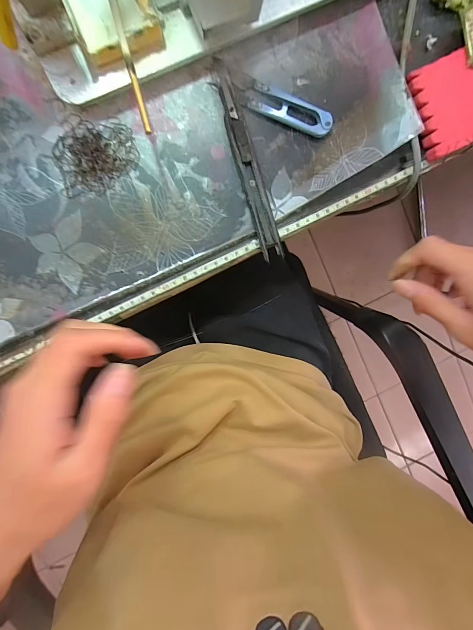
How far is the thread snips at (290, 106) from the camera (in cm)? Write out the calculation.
Edge pixels: (235, 85), (332, 128)
Real span across the line of sight ≈ 8.7 cm
Span in the image = √((332 − 235)² + (128 − 85)²) = 106 px
Focal length ≈ 320 px
Depth = focal length × real span / span in the image = 320 × 8.7 / 106 = 26.3 cm
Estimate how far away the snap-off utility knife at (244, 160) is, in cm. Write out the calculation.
Edge pixels: (215, 59), (272, 248)
Real span across the line of sight ≈ 16.3 cm
Span in the image = √((272 − 215)² + (248 − 59)²) = 197 px
Depth = focal length × real span / span in the image = 320 × 16.3 / 197 = 26.5 cm
